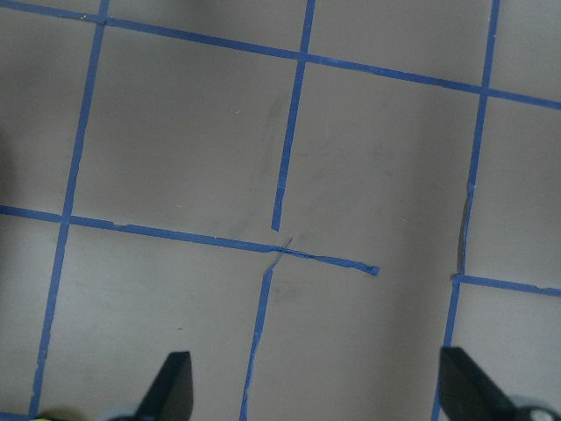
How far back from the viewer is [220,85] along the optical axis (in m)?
0.488

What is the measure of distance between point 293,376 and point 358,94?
354 millimetres

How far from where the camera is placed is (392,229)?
505mm

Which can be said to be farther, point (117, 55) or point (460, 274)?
point (460, 274)

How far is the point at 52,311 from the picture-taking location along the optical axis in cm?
47.3

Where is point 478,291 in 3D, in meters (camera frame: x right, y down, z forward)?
(0.248, 0.101, 0.513)

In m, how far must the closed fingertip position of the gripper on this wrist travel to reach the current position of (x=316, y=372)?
0.365

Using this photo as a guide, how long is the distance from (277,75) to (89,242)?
11.72 inches

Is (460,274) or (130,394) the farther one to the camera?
(460,274)

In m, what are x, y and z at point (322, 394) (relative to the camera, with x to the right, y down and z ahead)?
(0.050, 0.223, 0.498)

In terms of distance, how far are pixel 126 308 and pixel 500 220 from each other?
1.549 feet

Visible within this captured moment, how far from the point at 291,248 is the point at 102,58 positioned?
31.7cm

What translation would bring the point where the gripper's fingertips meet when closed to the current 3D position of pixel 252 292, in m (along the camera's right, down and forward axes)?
(-0.048, 0.039, 0.331)

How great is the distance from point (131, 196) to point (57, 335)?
184mm

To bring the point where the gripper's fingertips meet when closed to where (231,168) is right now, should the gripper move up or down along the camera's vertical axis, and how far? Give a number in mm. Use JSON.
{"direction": "up", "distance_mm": 109}

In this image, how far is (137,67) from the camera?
0.480m

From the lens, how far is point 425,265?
50.8cm

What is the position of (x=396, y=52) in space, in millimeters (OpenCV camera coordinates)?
(143, -198, 505)

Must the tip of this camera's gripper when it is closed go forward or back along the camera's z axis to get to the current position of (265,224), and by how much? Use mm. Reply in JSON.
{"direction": "forward", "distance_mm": 332}

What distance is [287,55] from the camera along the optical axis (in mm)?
495

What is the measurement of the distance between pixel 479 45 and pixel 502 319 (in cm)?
34.9

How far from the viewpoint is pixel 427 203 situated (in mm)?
508

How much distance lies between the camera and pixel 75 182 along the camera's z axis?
0.475 metres

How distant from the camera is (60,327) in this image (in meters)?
0.474
